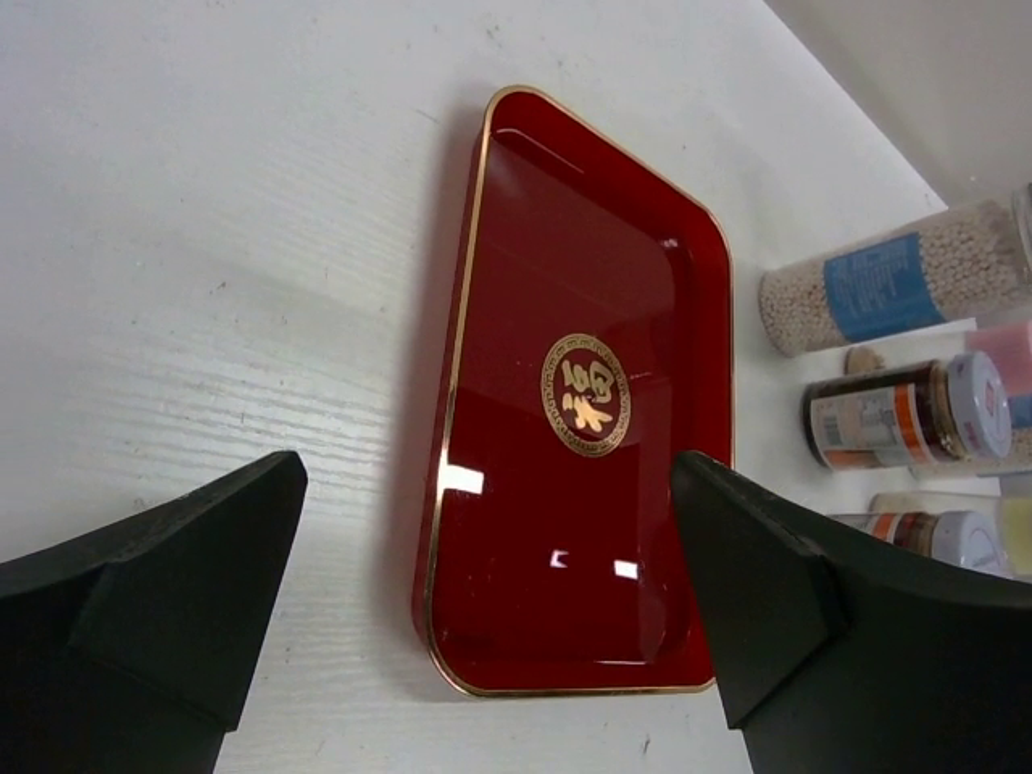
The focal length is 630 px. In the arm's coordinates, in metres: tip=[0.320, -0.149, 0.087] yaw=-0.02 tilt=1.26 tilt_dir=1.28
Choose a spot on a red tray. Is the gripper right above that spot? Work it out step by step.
Red tray: at (589, 350)
Where the gripper would land: (349, 495)
Gap right in the image: about 0.110 m
Gap up in the image: about 0.072 m
Image right, in the arm's axes = (cos(yaw), sin(yaw)) = (cos(-0.02), sin(-0.02)) = (1.000, -0.020)
Image up, in the arm's axes = (-sin(yaw), cos(yaw)) = (0.020, 1.000)
Move = gap right * image right + gap up * image up = 0.110 * (1.000, -0.020) + 0.072 * (0.020, 1.000) = (0.111, 0.070) m
Target = tip + move = (0.320, -0.149) + (0.111, 0.070) = (0.431, -0.079) m
Distance to move = sqrt(0.111^2 + 0.070^2) = 0.131 m
Lined up (within 0.02 m)? 0.131 >= 0.02, so no
